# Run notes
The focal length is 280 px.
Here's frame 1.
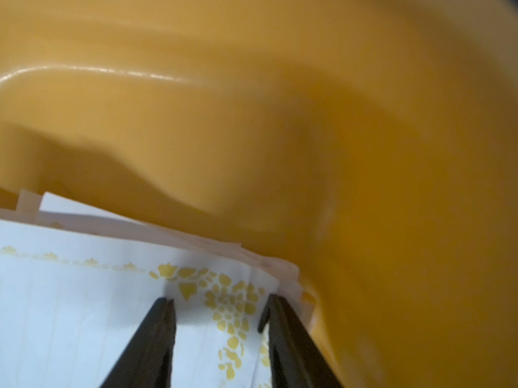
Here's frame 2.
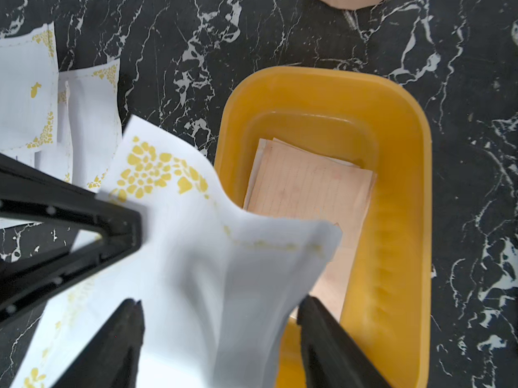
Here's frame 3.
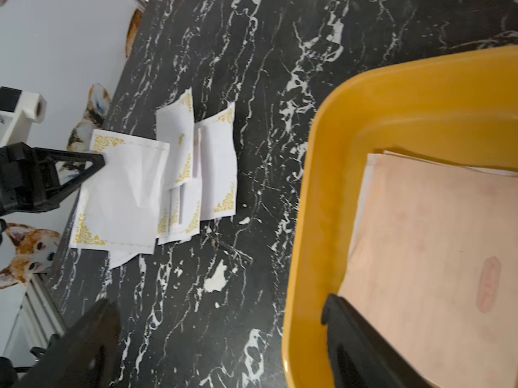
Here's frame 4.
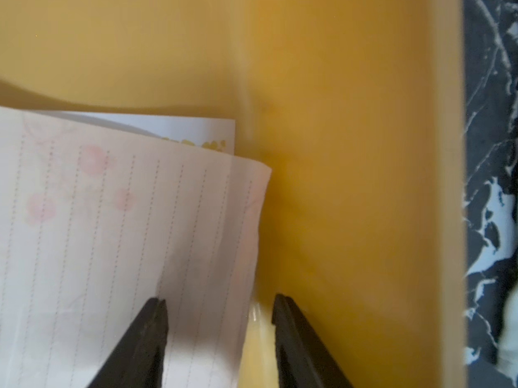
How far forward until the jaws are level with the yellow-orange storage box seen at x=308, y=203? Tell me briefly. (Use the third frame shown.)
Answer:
The yellow-orange storage box seen at x=308, y=203 is 0.122 meters ahead.
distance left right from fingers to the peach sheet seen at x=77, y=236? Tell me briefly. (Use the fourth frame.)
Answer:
Approximately 0.046 meters left.
